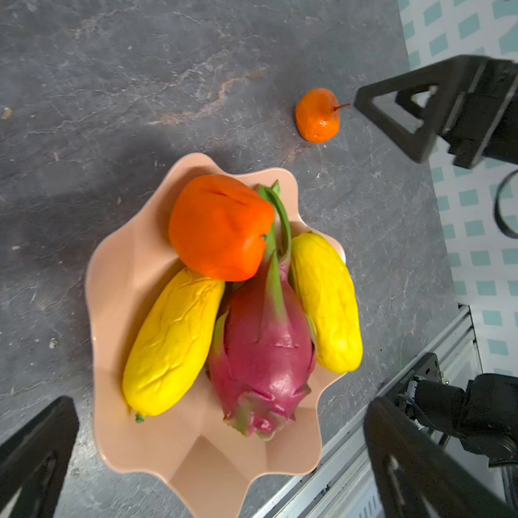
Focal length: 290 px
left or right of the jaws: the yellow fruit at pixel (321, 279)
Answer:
right
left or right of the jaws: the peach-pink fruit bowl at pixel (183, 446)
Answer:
left
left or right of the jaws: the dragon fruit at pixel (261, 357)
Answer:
right
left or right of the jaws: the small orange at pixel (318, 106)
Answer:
right
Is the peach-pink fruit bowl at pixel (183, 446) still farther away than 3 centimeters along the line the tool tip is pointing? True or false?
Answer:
true
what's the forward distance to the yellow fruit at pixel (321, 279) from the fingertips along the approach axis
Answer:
roughly 15.2 centimeters
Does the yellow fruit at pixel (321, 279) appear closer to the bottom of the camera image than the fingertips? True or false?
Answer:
false
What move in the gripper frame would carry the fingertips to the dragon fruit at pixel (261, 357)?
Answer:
3.3 centimeters right, 6.6 centimeters down, 8.9 centimeters forward
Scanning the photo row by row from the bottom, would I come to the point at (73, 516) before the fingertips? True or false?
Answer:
true
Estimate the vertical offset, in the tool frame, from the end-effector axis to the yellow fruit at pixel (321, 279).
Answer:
4.6 centimeters down
